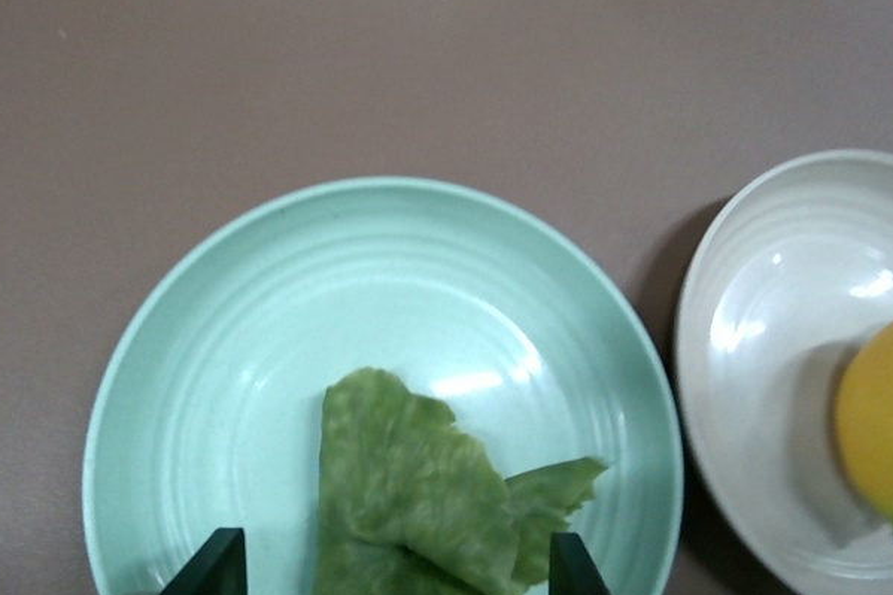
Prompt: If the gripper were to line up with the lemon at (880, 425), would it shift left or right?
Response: Easy: right.

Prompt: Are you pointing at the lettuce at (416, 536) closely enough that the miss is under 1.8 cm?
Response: yes

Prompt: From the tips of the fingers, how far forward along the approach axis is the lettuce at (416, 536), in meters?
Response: Still 0.034 m.

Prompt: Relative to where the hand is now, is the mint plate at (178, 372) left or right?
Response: Left!

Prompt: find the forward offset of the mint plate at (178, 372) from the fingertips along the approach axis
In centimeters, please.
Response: About 3.6 cm along the axis.

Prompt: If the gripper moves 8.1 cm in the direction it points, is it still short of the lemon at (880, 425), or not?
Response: no

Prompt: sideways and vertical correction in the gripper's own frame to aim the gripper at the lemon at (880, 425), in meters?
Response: Move the gripper 0.174 m right and 0.029 m up.

